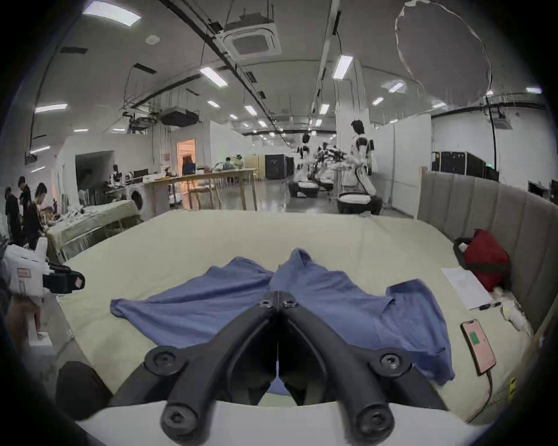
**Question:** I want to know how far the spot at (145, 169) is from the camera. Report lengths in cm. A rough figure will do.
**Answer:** 545 centimetres.

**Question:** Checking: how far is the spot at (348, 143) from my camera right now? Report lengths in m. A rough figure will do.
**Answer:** 4.91 metres.

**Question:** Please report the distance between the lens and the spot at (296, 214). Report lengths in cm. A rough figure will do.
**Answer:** 106 centimetres.

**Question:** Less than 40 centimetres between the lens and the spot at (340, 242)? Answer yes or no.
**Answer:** No.

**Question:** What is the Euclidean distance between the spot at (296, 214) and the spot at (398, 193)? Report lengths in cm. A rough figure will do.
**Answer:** 263 centimetres.

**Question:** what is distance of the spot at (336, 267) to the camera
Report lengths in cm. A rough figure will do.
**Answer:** 48 centimetres.

